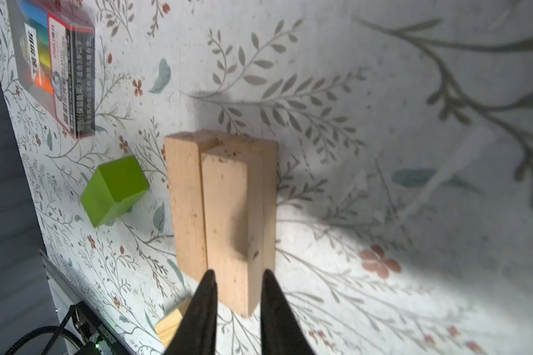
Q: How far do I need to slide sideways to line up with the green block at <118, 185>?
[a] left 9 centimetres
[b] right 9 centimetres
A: a
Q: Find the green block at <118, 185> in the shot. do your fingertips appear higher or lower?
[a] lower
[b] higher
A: a
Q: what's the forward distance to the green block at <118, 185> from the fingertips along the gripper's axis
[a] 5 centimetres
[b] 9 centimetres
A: b
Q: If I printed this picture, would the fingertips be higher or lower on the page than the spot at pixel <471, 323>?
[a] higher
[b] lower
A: a
